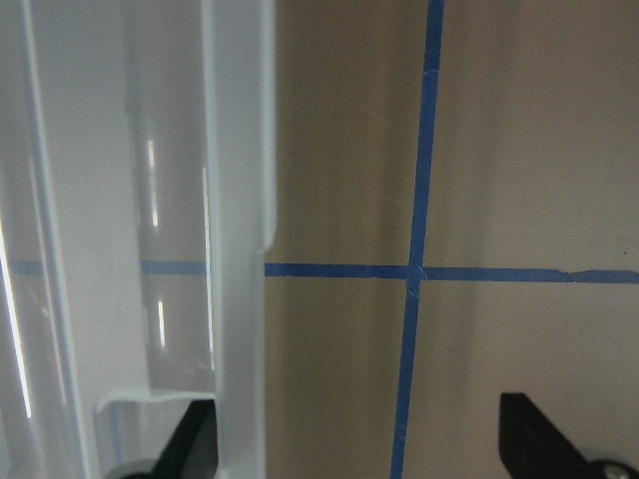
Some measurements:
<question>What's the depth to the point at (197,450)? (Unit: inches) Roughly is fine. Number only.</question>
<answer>5</answer>
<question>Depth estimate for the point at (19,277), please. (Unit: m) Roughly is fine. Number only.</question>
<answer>0.33</answer>
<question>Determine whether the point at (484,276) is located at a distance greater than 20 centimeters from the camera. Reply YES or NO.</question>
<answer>YES</answer>
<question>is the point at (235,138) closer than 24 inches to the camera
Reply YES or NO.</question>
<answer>YES</answer>
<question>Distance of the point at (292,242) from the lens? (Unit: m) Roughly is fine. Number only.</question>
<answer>0.32</answer>
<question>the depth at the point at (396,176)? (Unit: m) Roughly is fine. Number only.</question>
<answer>0.31</answer>
